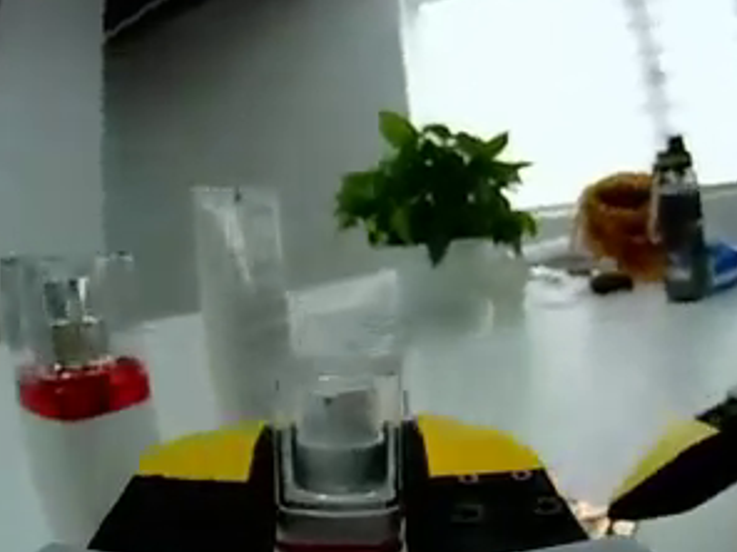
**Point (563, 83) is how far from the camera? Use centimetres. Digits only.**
211.6

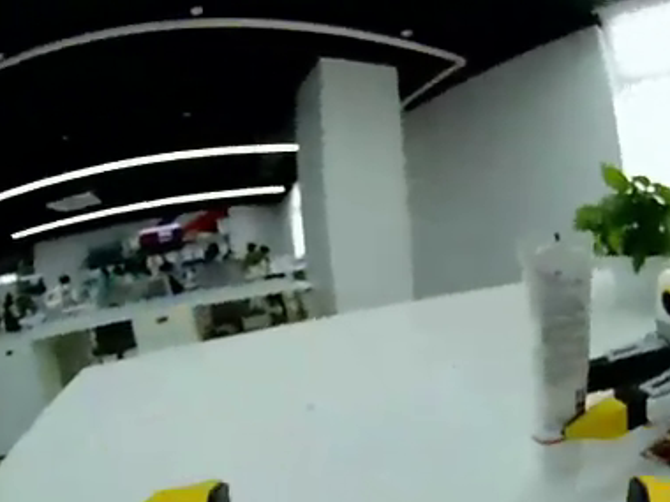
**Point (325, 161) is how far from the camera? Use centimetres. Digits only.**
284.0

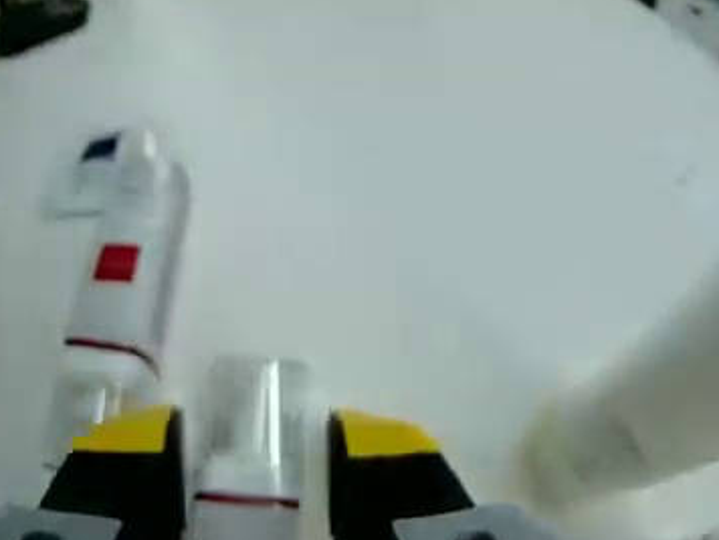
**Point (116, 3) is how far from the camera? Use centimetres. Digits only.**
29.9

